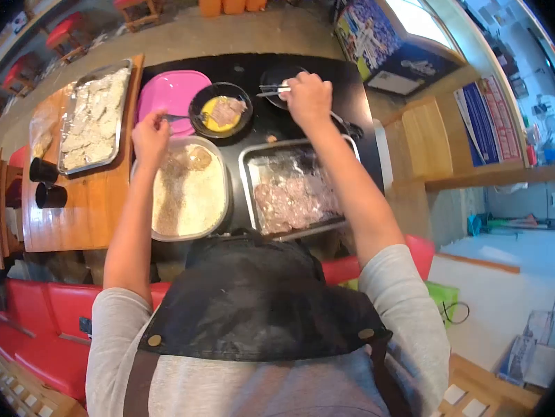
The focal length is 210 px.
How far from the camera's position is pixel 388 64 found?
101.8 cm

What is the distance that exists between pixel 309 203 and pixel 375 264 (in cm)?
33.6

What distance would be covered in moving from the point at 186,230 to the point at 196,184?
0.369 feet

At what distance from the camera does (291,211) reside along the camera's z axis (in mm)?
578

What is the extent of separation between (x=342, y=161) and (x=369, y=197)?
0.246ft

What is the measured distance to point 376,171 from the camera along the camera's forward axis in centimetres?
64.5

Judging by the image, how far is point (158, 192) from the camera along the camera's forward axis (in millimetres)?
468

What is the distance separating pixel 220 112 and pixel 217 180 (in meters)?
0.197

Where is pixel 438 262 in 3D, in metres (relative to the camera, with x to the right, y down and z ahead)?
(1.604, 0.529, 1.612)

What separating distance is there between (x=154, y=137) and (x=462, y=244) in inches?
105.63

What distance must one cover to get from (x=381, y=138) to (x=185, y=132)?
0.931 m

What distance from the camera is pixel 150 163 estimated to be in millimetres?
294

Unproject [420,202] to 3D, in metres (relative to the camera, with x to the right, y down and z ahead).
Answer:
(1.234, -0.050, 1.528)

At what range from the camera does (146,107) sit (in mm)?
480

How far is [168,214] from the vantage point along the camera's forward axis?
47.6 cm

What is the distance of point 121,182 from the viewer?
43.6 cm

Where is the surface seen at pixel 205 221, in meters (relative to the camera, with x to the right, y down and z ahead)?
(-0.171, 0.031, 0.483)

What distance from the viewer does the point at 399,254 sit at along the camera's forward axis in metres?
0.262
